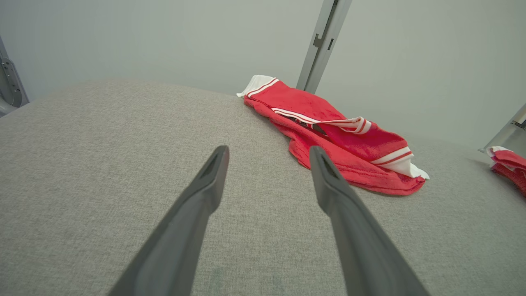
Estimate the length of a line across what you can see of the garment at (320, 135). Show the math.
True span ≈ 31.9 cm
Edge pixels: (244, 100), (423, 184)
Apparent span = √((423 - 244)² + (184 - 100)²) = 198 px
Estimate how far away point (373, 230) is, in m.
0.062
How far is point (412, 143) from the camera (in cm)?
43.3
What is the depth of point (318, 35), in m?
0.631
